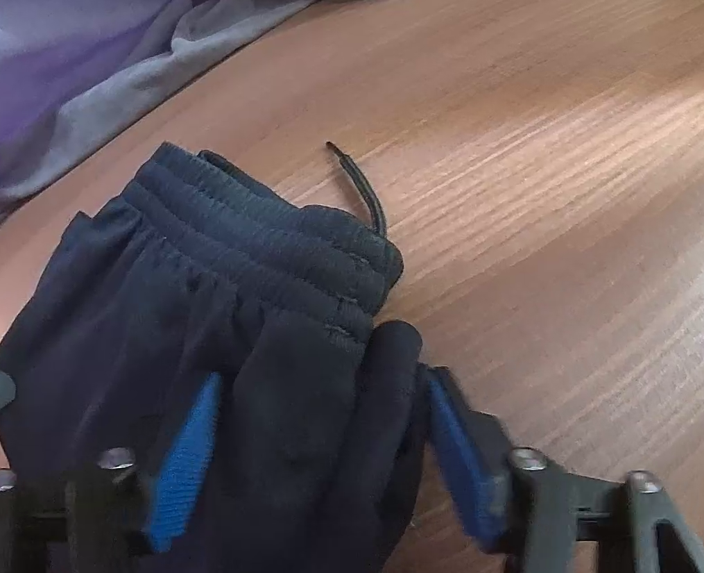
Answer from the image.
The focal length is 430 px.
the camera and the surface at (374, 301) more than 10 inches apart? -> No
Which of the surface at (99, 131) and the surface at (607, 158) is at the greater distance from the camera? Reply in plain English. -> The surface at (99, 131) is further away.
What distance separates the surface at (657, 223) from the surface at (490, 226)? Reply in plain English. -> Looks like 2.7 inches.
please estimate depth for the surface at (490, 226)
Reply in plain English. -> Looks like 6.0 inches.
